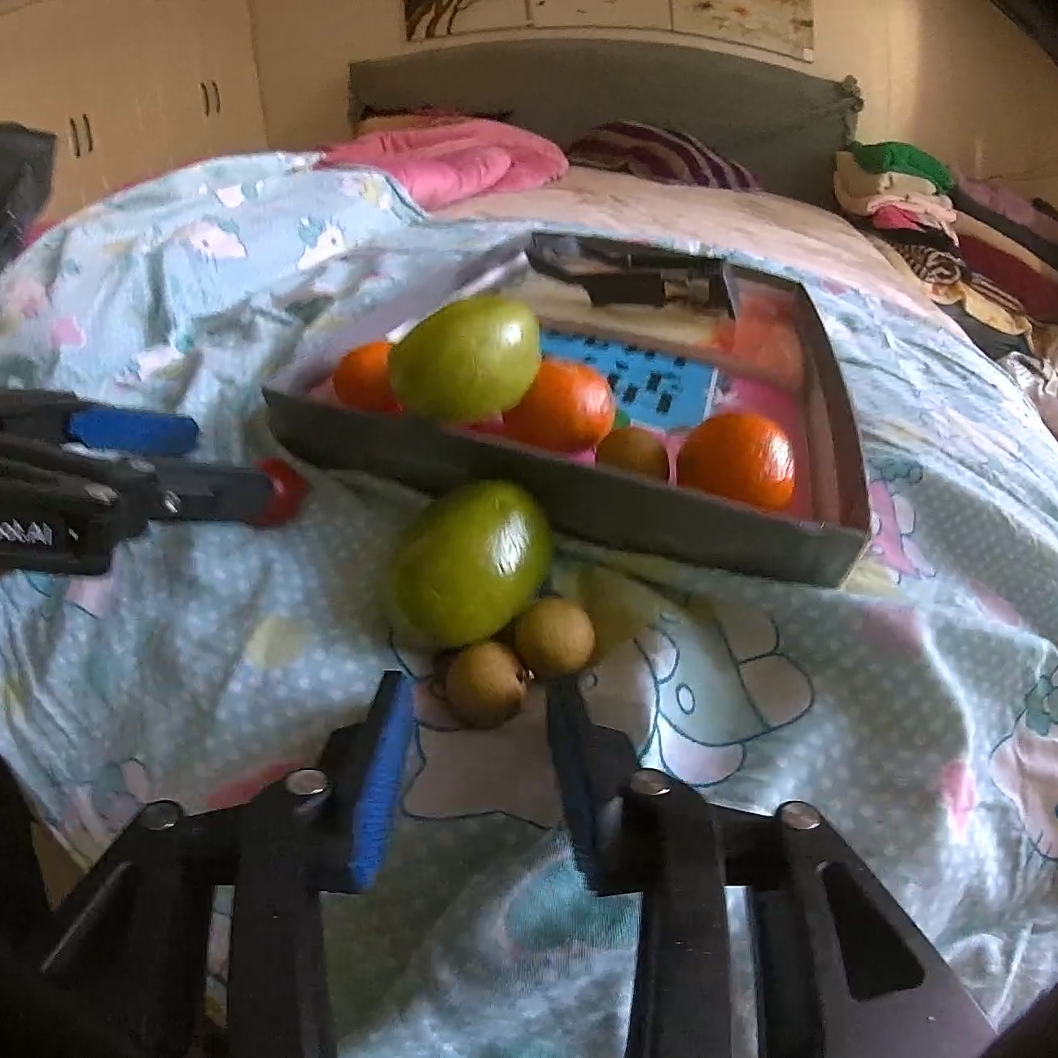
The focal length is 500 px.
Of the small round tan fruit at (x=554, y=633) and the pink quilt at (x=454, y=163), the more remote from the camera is the pink quilt.
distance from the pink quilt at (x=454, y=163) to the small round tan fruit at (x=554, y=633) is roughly 0.898 meters
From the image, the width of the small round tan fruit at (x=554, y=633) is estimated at 0.022 meters.
